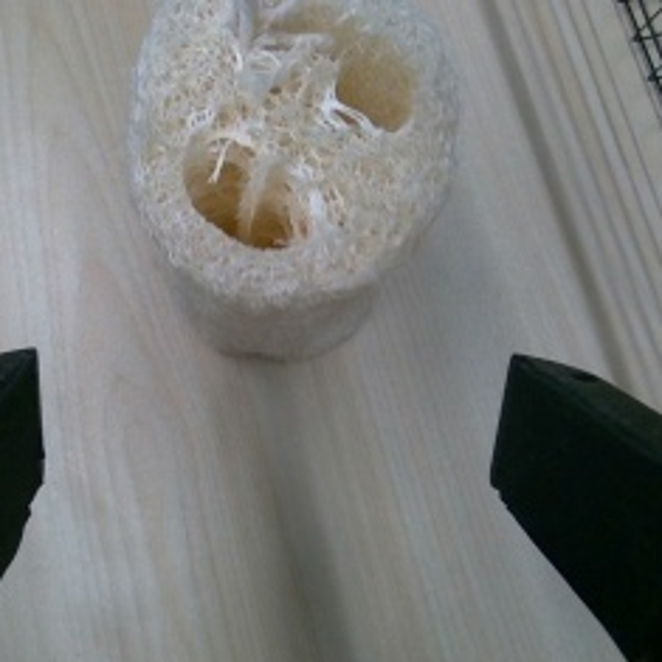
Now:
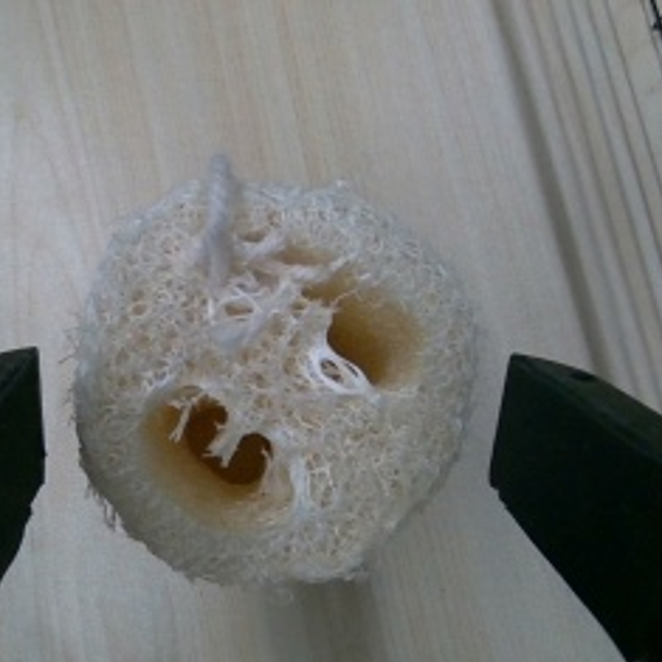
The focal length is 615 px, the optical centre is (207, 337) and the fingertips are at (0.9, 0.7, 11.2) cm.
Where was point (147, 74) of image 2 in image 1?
out of view
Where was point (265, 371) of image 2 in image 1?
[286, 114]
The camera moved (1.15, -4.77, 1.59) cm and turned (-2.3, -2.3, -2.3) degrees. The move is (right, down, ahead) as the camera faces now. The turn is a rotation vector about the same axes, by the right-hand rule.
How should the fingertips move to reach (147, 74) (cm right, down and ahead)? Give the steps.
In image 1: out of view, so can't triangulate
Depth by eye ≈ 18.0 cm
Right of the camera = (x - centre x) * depth / focal length = (147 - 207) * 18.0 / 615 = -1.8 cm
Down from the camera = (y - centre y) * depth / focal length = (74 - 337) * 18.0 / 615 = -7.7 cm
Offset = (right, down, depth) - fingertips = (-1.8, -7.7, 18.0) - (0.9, 0.7, 11.2) = (-2.7, -8.4, 6.8) cm
Between the fingers? no
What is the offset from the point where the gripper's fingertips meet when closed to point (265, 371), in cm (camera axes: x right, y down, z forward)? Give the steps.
In image 1: (286, 114)
Lens distortion: small
With the camera's turn undone = (286, 114) rotated by (2.3, 2.3, 2.3) degrees = (322, 88)
Disparity in y = 88 - 371 = -283 px
Pixels from centre = 88 - 337 = -249 px
Depth = (focal length * move down - pixels from centre * move ahead) / disparity = (615 * (-4.77) - (-249) * 1.59) / (-283) = (-2933.55 - (-395.91)) / (-283) = -2537.64 / (-283) = 9.0 cm
Right of the camera = (x - centre x) * depth / focal length = (265 - 207) * 9.0 / 615 = 0.8 cm
Down from the camera = (y - centre y) * depth / focal length = (371 - 337) * 9.0 / 615 = 0.5 cm
Offset = (right, down, depth) - fingertips = (0.8, 0.5, 9.0) - (0.9, 0.7, 11.2) = (-0.1, -0.2, -2.2) cm
Between the fingers? yes
